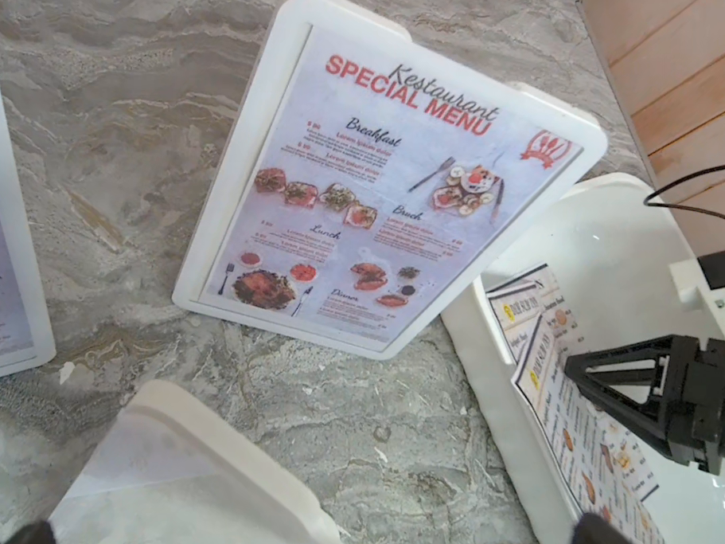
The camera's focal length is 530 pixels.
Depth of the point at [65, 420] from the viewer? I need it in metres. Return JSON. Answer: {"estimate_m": 0.302}
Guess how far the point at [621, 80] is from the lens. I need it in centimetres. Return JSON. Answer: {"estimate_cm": 70.8}
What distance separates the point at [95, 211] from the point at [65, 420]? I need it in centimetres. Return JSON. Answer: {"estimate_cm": 12.5}
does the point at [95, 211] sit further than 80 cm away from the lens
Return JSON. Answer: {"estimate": false}
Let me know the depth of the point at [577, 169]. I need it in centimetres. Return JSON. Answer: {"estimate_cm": 27.0}
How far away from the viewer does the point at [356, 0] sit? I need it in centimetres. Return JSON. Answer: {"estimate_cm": 50.3}
